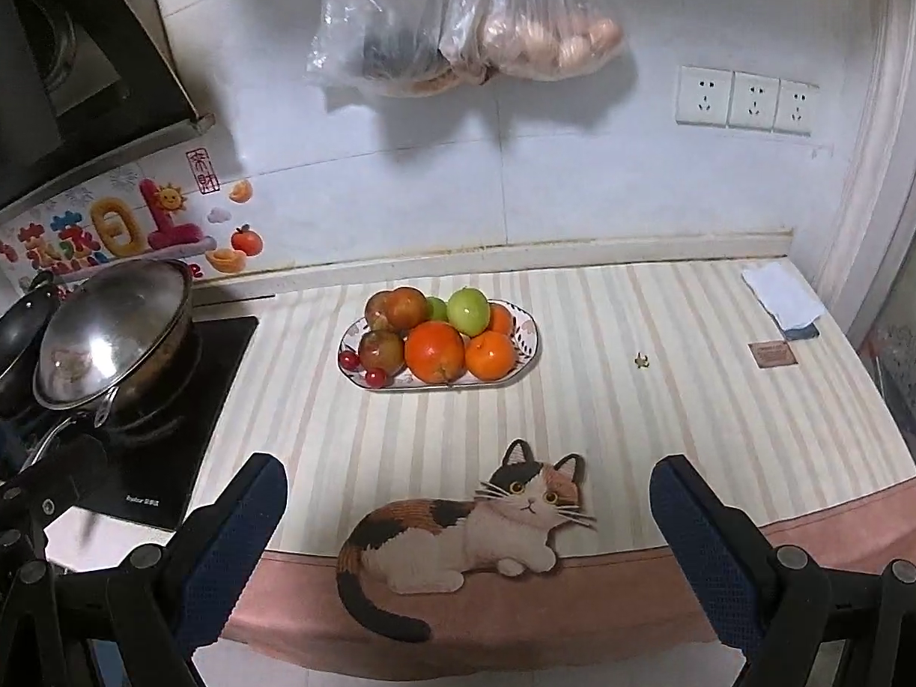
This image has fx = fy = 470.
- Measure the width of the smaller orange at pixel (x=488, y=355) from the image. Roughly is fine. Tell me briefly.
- The smaller orange at pixel (x=488, y=355): about 64 millimeters.
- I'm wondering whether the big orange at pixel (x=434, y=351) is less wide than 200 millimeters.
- yes
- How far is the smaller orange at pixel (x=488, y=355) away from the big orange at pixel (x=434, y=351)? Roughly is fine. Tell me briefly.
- Estimated: 67 millimeters.
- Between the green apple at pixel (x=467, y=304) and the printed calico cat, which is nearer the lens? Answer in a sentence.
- It looks like the printed calico cat is nearer.
